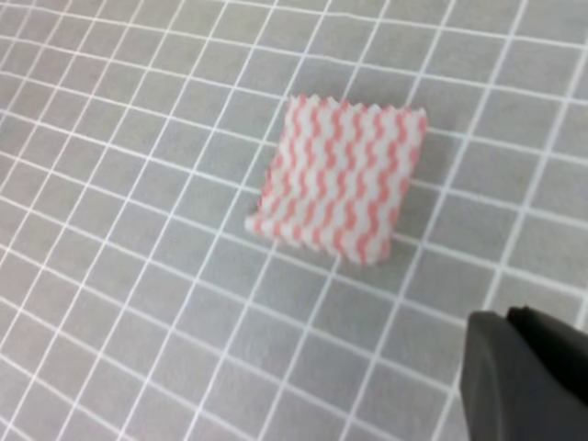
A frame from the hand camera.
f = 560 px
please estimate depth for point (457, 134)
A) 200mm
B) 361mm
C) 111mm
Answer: B
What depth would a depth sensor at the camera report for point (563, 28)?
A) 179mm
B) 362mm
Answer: B
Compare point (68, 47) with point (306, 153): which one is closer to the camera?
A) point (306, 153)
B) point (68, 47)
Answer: A
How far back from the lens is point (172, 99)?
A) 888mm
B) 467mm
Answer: B
